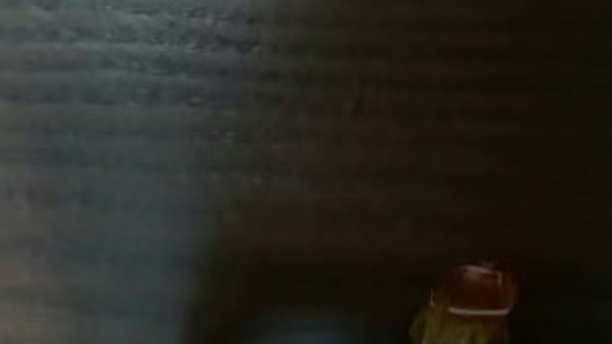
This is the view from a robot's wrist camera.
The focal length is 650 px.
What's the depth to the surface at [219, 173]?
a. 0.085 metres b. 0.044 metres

a. 0.085 metres

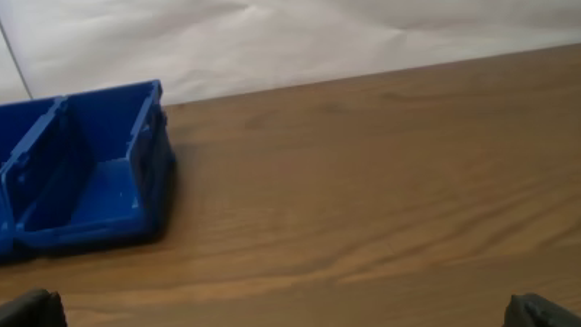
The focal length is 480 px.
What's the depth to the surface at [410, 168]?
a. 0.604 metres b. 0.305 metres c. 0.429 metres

c. 0.429 metres

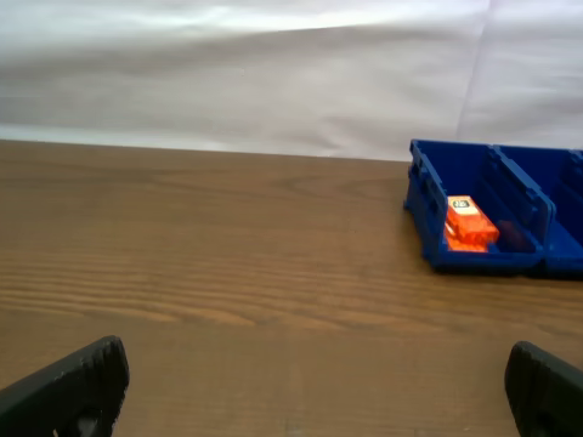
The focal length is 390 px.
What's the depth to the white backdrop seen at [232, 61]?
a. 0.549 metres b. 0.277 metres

a. 0.549 metres

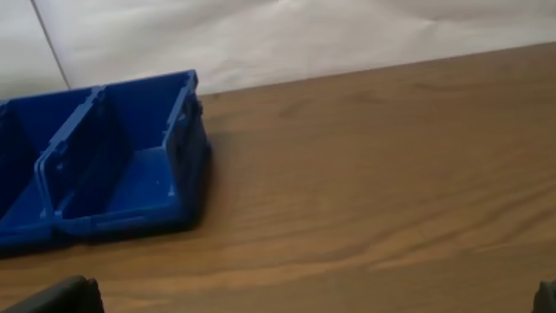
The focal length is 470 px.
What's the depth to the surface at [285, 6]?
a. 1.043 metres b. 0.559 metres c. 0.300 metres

b. 0.559 metres

